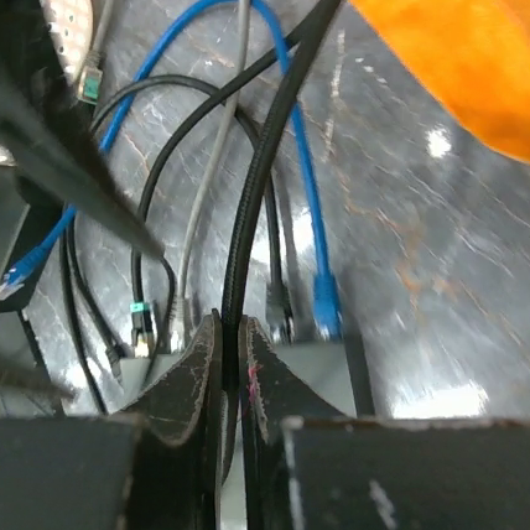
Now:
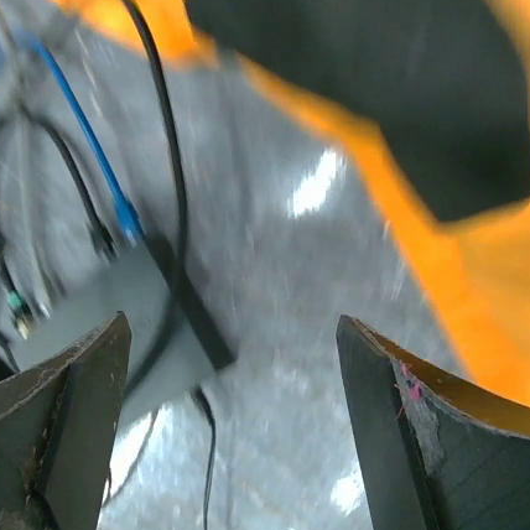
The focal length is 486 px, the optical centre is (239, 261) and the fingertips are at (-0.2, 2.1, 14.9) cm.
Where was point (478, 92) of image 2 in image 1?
out of view
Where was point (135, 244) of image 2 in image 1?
[327, 339]
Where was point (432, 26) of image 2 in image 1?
out of view
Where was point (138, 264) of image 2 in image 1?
[320, 362]
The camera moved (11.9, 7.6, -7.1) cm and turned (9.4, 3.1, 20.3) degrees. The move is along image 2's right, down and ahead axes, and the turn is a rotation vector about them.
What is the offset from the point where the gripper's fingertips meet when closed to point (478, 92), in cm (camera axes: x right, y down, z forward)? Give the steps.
In image 1: out of view, so can't triangulate
Depth by eye ≈ 13.0 cm
Right of the camera = (x - centre x) × depth / focal length = (478 - 239) × 13.0 / 486 = 6.4 cm
Down from the camera = (y - centre y) × depth / focal length = (92 - 261) × 13.0 / 486 = -4.5 cm
Offset = (right, down, depth) - fingertips = (6.4, -4.5, 13.0) - (-0.2, 2.1, 14.9) = (6.6, -6.6, -1.9) cm
Would the fingertips close on that exact spot? no
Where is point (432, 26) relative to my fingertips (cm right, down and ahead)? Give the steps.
In image 1: out of view, so can't triangulate
Depth by eye ≈ 13.1 cm
Right of the camera = (x - centre x) × depth / focal length = (432 - 239) × 13.1 / 486 = 5.2 cm
Down from the camera = (y - centre y) × depth / focal length = (26 - 261) × 13.1 / 486 = -6.3 cm
Offset = (right, down, depth) - fingertips = (5.2, -6.3, 13.1) - (-0.2, 2.1, 14.9) = (5.4, -8.4, -1.8) cm
Would the fingertips close on that exact spot? no
